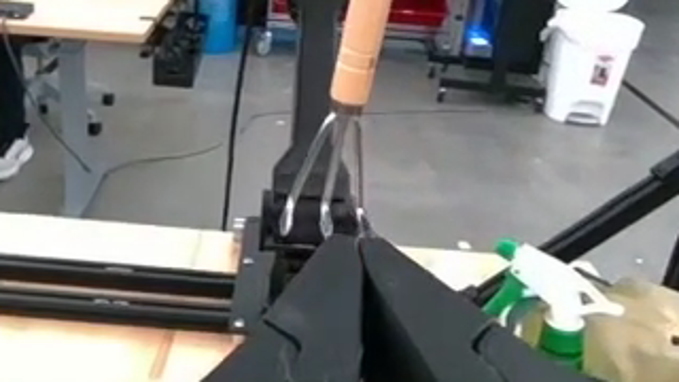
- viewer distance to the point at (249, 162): 2.95 meters
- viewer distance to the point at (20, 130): 2.43 meters
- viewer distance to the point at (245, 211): 2.58 meters
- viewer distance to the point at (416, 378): 0.07 meters
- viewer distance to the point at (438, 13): 4.49 meters
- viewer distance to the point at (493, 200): 2.92 meters
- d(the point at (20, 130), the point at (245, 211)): 0.87 meters
